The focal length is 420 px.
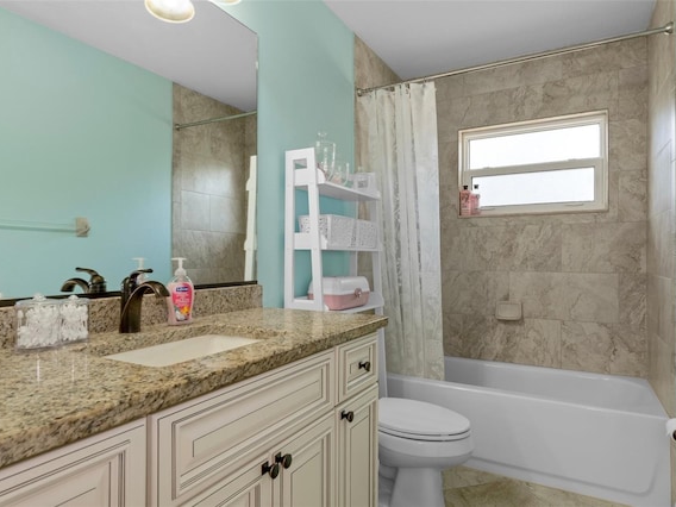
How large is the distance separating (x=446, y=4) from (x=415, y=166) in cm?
88

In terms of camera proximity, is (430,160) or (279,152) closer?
(279,152)

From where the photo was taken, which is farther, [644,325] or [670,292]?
[644,325]

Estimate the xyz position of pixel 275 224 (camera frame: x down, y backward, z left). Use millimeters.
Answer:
(-132, -1920, 284)

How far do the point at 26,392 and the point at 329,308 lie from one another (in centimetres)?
137

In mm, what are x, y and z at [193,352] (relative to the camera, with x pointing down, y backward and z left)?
(291, -1238, 424)

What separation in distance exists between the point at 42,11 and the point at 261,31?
926mm

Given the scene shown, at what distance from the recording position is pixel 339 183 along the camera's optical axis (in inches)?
80.4

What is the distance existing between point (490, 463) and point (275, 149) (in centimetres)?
190

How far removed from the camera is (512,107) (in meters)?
3.03

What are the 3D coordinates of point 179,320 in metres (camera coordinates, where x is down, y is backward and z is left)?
(0.21, -1.31, 0.49)

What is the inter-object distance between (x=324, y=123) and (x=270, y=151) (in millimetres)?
556

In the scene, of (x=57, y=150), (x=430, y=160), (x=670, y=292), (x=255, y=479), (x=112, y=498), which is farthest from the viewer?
(x=430, y=160)

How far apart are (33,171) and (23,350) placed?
1.41ft

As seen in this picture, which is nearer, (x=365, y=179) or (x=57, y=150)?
(x=57, y=150)

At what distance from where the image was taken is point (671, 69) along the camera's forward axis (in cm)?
194

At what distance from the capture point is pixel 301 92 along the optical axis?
211 centimetres

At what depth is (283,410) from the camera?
98 cm

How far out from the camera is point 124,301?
1.17 meters

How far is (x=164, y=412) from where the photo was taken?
69cm

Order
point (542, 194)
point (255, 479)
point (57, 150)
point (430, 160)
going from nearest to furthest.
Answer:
point (255, 479), point (57, 150), point (430, 160), point (542, 194)

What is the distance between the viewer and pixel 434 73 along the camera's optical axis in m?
3.23

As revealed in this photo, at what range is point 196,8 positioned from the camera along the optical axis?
1.54 meters
